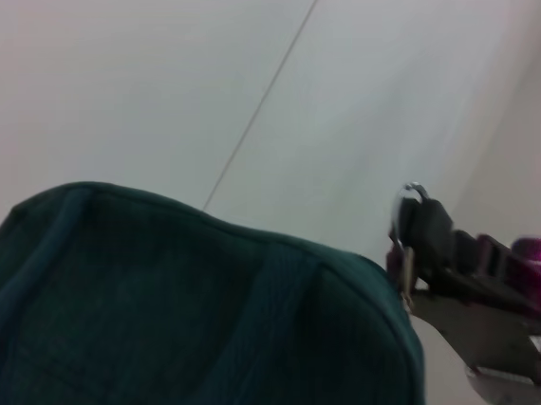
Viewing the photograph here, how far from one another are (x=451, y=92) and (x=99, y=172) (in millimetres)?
864

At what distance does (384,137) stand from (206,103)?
1.587ft

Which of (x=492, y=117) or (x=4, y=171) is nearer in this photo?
(x=4, y=171)

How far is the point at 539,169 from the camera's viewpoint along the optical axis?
1548 millimetres

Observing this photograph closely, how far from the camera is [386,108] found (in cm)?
96.0

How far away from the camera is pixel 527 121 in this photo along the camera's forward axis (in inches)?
62.56

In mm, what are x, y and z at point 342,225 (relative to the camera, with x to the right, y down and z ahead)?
(124, 40, 1008)

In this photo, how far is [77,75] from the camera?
1.502ft

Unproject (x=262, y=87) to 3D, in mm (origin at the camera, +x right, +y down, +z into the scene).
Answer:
(-9, -131, 661)

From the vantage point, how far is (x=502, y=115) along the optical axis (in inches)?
62.31

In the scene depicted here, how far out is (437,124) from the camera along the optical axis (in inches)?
46.80

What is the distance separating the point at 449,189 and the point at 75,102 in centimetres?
115.8

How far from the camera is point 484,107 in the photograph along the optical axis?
140.8 cm

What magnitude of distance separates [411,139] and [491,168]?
578 mm

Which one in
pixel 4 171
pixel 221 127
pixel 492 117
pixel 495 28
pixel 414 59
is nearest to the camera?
pixel 4 171

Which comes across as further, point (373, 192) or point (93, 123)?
point (373, 192)

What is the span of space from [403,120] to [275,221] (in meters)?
0.36

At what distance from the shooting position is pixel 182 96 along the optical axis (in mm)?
563

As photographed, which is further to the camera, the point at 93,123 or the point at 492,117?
the point at 492,117

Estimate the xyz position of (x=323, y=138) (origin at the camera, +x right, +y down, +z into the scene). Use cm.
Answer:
(7.5, -9.1, 82.7)

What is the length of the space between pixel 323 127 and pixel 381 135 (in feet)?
0.68

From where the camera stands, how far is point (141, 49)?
50.0 centimetres

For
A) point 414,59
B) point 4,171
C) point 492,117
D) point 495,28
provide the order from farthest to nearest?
point 492,117 → point 495,28 → point 414,59 → point 4,171
